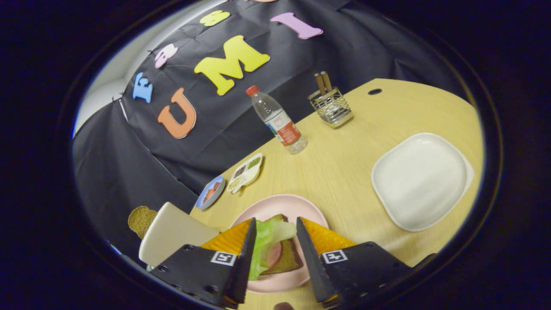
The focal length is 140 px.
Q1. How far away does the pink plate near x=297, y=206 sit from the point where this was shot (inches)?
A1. Roughly 8.5 in.

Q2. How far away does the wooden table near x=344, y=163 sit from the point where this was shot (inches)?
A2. Roughly 9.7 in.

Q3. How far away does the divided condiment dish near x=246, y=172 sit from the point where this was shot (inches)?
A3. Roughly 18.7 in.

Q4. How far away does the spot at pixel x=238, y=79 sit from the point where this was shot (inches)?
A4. Roughly 23.4 in.

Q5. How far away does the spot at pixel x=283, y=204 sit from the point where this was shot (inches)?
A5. Roughly 9.4 in.

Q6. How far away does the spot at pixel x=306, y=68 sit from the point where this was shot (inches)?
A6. Roughly 21.8 in.

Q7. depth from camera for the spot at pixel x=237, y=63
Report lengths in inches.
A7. Roughly 21.4 in.

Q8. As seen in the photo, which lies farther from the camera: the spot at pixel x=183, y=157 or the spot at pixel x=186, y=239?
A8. The spot at pixel x=183, y=157.

